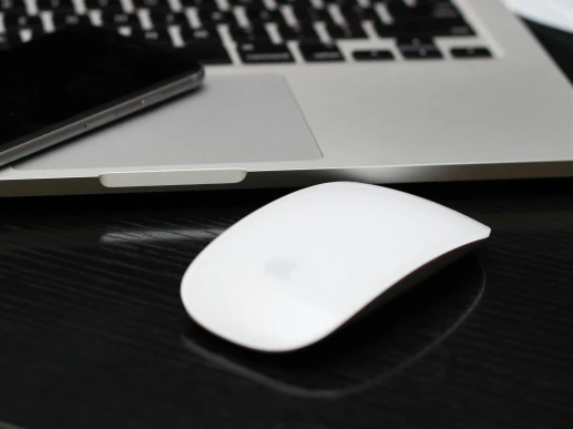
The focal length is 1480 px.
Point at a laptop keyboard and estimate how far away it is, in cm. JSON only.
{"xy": [123, 6], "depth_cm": 60.4}
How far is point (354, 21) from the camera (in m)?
0.589
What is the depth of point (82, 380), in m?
0.422
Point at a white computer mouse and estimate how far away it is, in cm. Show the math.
Location: (319, 263)
Endpoints: (184, 305), (488, 227)
Size in the image = sqrt((488 - 184)^2 + (305 - 227)^2) = 314 px
Actual size: about 9.3 cm
Distance = focal length * actual size / size in the image = 1480 * 9.3 / 314 = 43.8 cm
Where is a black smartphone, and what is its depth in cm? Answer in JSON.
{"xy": [3, 104], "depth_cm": 50.3}
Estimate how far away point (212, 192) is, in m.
0.505
